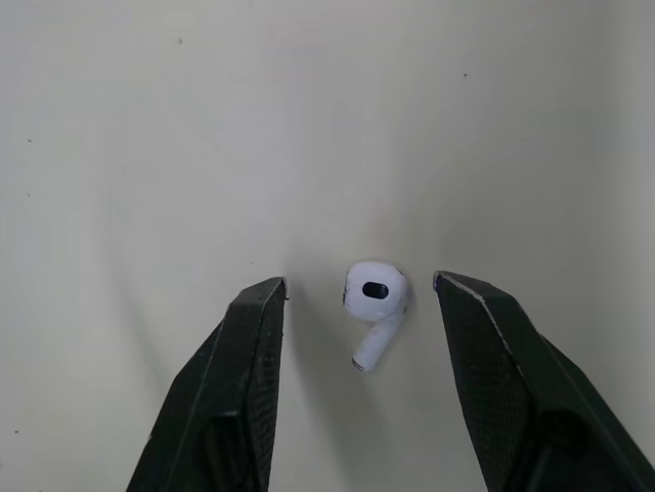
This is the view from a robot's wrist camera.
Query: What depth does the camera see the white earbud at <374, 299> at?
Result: 9.8 cm
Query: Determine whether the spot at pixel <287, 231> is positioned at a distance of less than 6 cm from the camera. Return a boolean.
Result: False
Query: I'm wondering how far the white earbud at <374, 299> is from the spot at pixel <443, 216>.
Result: 2.8 cm
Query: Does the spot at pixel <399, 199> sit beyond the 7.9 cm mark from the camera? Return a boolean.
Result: True
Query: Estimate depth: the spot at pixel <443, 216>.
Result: 10.1 cm
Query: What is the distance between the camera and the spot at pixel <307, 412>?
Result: 11.3 cm
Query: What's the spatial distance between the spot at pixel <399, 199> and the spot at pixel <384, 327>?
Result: 3.3 cm
